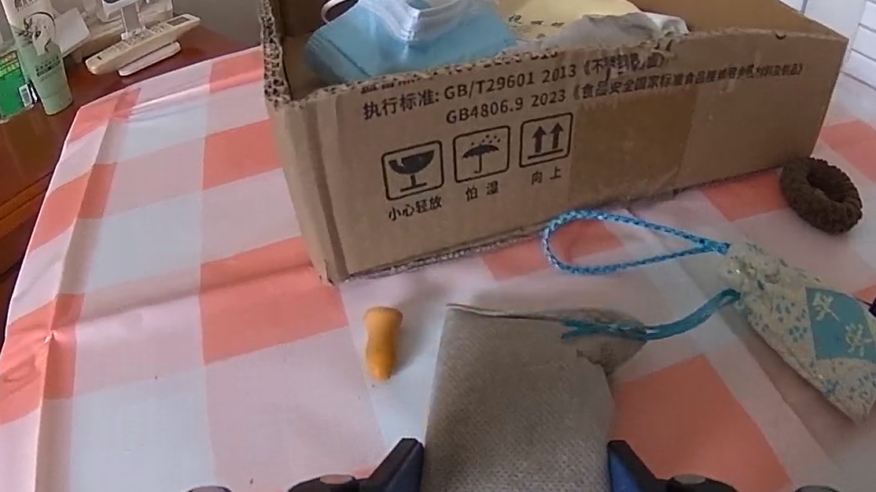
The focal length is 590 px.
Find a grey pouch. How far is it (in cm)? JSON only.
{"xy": [519, 405], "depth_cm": 14.2}
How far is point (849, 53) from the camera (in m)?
0.40
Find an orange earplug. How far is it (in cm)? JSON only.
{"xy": [379, 320], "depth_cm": 18.6}
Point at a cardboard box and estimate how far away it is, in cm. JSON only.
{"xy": [401, 167], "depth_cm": 18.0}
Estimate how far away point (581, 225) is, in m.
0.23
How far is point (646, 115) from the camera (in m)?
0.21
